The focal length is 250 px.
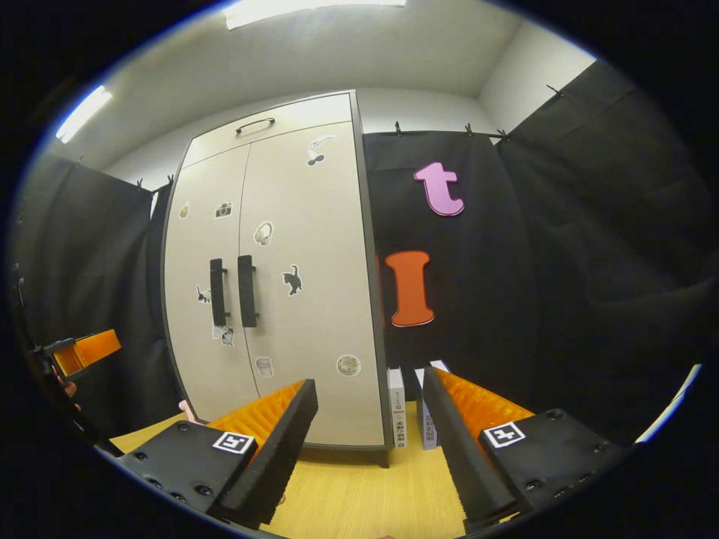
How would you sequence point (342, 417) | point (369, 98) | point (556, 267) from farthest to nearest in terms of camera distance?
point (369, 98), point (556, 267), point (342, 417)

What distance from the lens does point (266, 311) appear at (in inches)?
15.76

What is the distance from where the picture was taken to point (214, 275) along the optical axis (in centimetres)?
41.6

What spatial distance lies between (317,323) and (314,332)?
0.020 metres

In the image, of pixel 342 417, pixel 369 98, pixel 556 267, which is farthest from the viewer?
pixel 369 98

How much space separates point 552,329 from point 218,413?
1.210 m

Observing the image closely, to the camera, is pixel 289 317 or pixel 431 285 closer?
pixel 289 317

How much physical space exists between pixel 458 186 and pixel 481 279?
488 millimetres

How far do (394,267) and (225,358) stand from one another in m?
0.681

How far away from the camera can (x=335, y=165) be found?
443mm

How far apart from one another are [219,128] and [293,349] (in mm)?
743

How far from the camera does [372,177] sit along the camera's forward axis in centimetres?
101.7

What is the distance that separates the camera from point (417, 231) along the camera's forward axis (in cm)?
94.2

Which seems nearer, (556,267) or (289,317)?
(289,317)

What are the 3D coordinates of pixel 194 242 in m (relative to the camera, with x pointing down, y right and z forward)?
(-0.073, -0.384, 0.459)

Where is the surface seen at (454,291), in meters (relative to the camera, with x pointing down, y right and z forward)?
(0.099, 0.380, 0.898)

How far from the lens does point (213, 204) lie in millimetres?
466

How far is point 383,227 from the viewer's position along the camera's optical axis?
0.955 meters

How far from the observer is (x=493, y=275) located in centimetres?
89.1

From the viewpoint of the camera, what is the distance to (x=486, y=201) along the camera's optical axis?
3.072 ft

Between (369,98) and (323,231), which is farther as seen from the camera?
(369,98)

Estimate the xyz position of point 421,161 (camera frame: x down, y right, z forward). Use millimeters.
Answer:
(-589, 293, 1014)

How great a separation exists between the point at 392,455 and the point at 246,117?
1.172 m
